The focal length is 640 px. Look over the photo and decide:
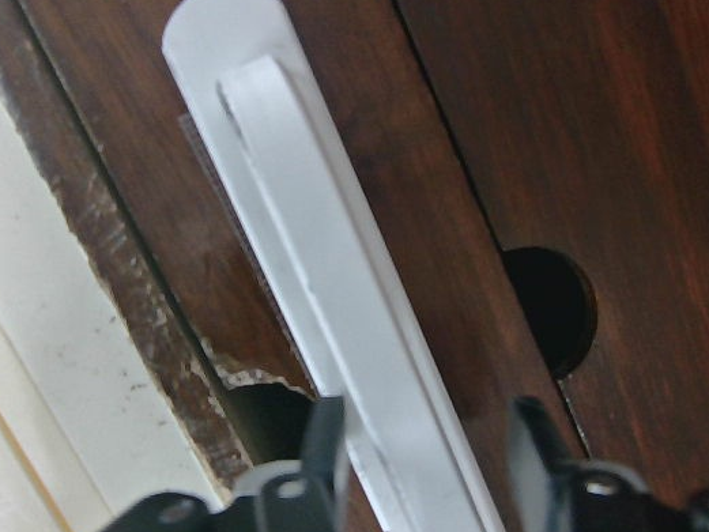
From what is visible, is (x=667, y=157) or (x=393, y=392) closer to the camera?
(x=393, y=392)

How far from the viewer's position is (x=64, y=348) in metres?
0.161

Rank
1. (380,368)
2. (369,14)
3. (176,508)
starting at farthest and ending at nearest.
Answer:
(369,14) > (380,368) > (176,508)

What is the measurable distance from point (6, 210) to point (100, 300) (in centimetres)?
3.0

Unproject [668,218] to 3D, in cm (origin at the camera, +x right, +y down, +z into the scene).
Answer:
(8.3, -1.3, 16.6)

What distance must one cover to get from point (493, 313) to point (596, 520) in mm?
76

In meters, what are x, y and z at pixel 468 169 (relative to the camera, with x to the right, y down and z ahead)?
(0.029, -0.024, 0.160)

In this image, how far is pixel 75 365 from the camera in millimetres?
162

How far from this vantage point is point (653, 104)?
16.1 cm

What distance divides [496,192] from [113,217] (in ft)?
0.307

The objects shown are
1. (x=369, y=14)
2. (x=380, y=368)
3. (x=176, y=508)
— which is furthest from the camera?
(x=369, y=14)

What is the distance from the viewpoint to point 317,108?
143mm

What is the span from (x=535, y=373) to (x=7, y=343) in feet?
0.440

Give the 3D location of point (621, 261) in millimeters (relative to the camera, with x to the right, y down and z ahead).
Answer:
(71, -1, 166)

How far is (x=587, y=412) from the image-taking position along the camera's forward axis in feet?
0.562

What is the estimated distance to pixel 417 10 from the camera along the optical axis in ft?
0.503

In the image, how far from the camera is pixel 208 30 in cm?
14.4

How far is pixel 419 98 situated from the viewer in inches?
6.16

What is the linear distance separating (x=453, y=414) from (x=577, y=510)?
47mm

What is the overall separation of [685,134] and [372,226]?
0.287 ft

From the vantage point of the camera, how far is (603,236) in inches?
6.49

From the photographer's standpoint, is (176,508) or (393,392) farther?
(393,392)
